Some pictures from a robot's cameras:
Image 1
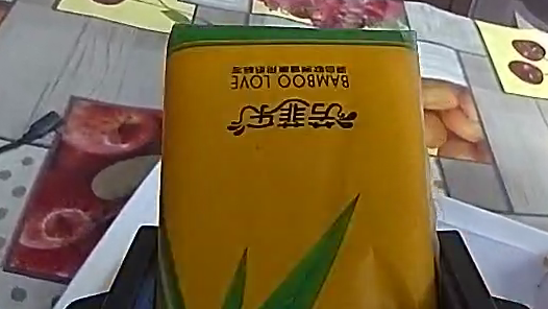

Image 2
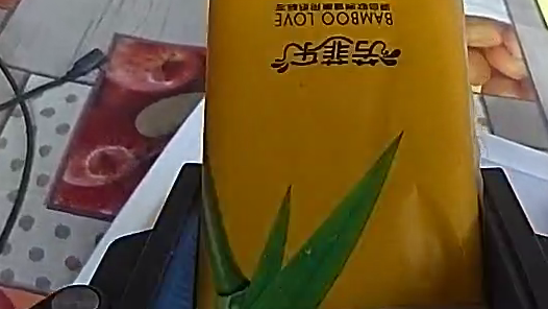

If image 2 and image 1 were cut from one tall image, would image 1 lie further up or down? Up
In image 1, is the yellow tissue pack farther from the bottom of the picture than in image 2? No
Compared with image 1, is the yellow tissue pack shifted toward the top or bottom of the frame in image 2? Top
